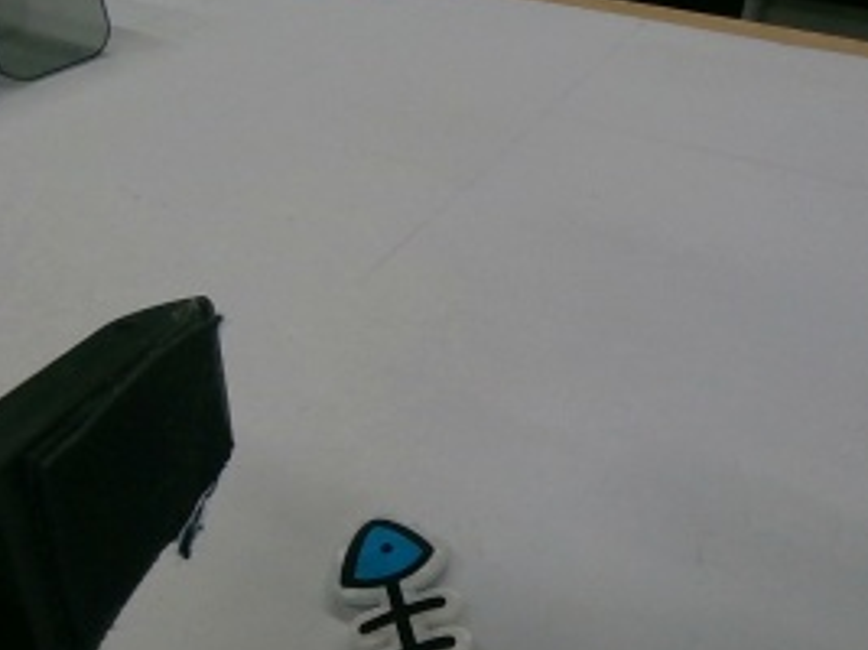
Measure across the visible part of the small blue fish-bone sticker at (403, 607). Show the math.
True size: about 1.7 cm
Edges: (356, 620), (450, 595)
Apparent size = sqrt((450 - 356)^2 + (620 - 595)^2) = 97 px
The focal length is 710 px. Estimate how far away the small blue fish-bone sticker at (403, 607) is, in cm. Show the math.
Depth = focal length * true size / apparent size = 710 * 1.7 / 97 = 12.4 cm
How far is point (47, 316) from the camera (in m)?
0.19
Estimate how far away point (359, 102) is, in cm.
30.9
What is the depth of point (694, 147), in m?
0.28
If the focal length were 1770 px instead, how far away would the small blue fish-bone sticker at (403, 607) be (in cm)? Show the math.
Depth = focal length * true size / apparent size = 1770 * 1.7 / 97 = 31.0 cm
